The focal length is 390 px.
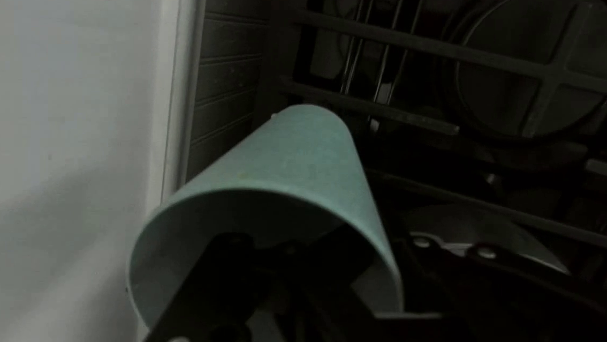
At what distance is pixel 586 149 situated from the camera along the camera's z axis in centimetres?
30.6

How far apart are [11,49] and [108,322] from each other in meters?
0.27

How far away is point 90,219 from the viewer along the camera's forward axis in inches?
11.62

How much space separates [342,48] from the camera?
1.002ft

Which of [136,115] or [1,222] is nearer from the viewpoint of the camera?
[1,222]

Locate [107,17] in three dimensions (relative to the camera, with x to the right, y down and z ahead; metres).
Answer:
(-0.127, -0.099, 0.255)

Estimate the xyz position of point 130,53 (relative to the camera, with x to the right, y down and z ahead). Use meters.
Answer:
(-0.126, -0.086, 0.288)

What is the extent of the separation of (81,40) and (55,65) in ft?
0.08

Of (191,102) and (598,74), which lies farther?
(191,102)

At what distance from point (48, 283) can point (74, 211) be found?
0.175 ft

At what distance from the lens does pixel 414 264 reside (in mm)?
116

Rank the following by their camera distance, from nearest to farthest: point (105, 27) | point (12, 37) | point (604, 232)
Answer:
1. point (12, 37)
2. point (105, 27)
3. point (604, 232)

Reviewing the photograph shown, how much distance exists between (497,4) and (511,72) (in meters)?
0.06

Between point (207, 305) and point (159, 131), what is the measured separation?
10.86 inches

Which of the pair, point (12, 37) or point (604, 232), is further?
point (604, 232)

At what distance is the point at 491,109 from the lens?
0.982 feet

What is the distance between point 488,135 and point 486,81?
0.142 feet

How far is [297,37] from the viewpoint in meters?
0.29

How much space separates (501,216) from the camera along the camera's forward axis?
0.29 meters

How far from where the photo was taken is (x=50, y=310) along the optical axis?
0.925 ft

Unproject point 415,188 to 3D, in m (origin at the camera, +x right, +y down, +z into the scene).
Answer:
(0.086, 0.014, 0.304)

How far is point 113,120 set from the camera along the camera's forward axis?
0.950ft

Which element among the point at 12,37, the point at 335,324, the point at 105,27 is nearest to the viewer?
the point at 335,324
